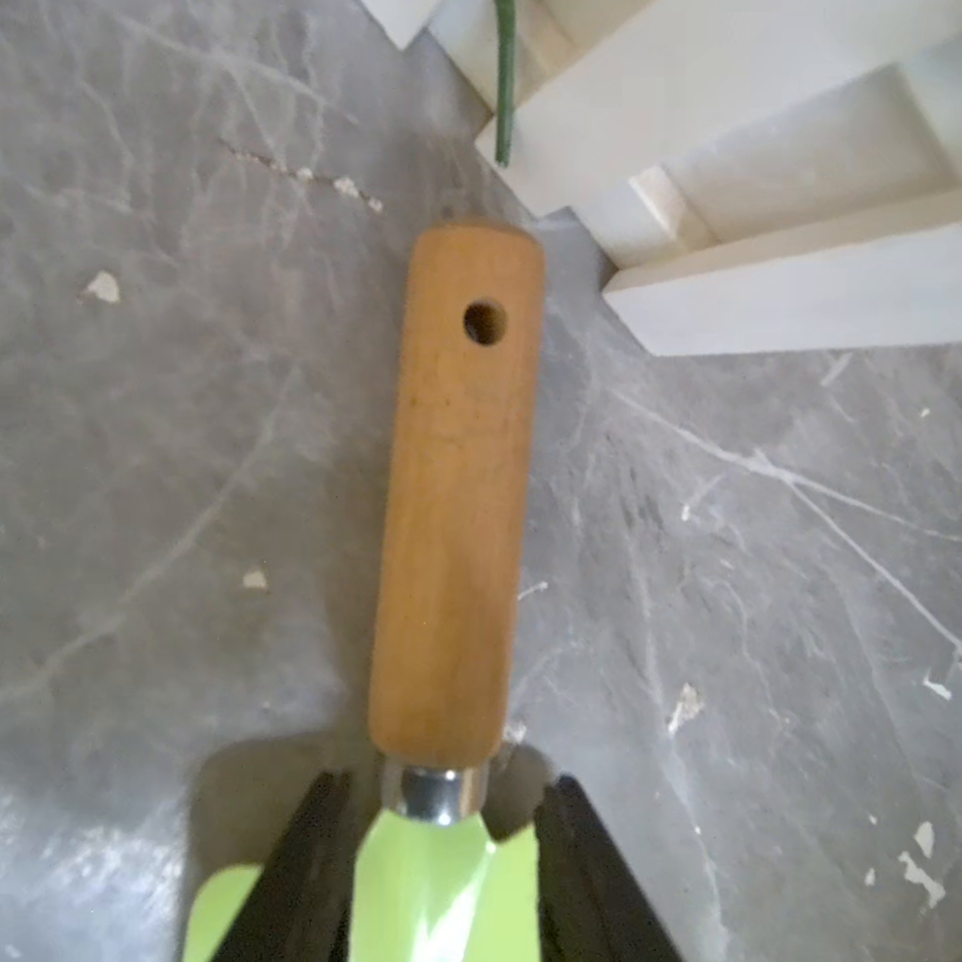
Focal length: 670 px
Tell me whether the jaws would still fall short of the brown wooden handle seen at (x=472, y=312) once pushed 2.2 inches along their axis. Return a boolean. false
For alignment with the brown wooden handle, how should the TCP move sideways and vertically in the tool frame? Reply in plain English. Translate 0.3 inches right and 2.2 inches up.
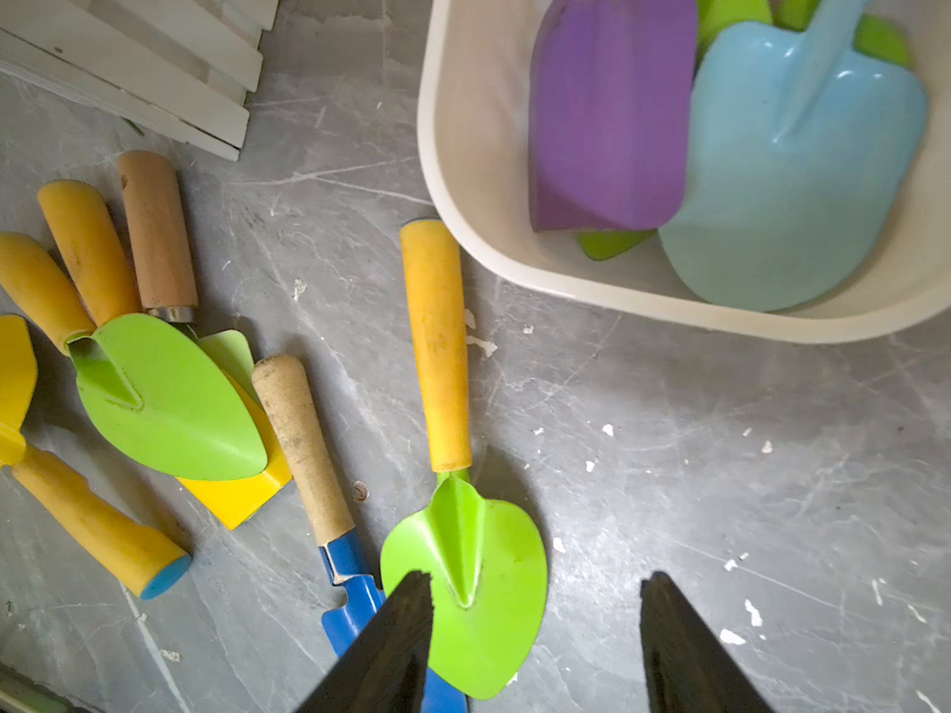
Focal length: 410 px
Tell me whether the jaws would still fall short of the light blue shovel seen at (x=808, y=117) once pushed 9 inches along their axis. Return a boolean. false
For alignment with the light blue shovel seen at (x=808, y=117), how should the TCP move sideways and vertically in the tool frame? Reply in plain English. Translate 3.8 inches right and 3.8 inches up.
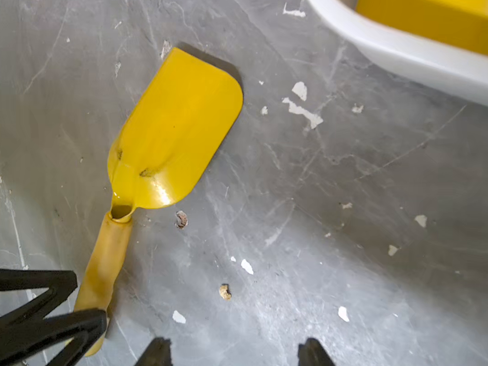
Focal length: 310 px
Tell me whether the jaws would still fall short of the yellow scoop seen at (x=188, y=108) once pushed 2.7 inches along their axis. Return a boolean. true
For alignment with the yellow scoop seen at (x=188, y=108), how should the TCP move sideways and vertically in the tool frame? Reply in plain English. Translate 0.9 inches left and 1.8 inches up.
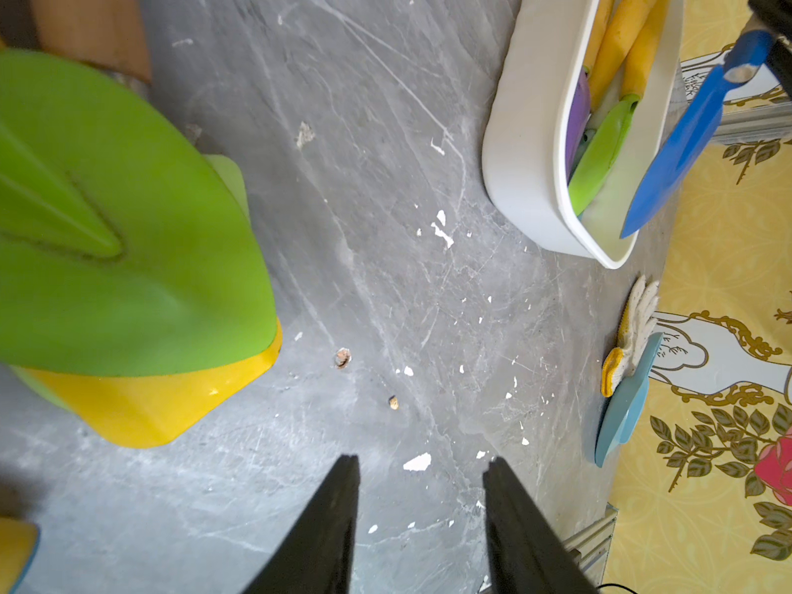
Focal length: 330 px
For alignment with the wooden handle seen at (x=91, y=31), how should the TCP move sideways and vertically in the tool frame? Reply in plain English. Translate 3.3 inches left and 4.1 inches up.
